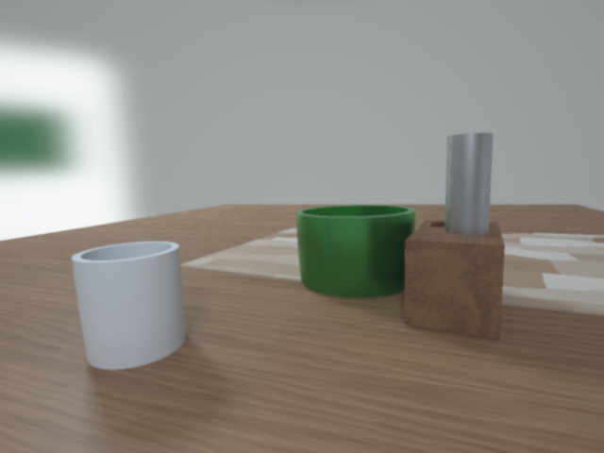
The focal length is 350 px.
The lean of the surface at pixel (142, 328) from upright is 1 deg.
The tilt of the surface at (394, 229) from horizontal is 90 deg.
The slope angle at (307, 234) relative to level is 89 deg.
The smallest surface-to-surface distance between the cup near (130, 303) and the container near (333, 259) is 91 mm.
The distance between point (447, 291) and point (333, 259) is 77 mm.
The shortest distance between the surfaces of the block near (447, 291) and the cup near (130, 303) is 117 mm.
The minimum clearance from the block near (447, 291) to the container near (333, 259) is 6 mm.
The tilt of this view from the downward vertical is 82 deg.
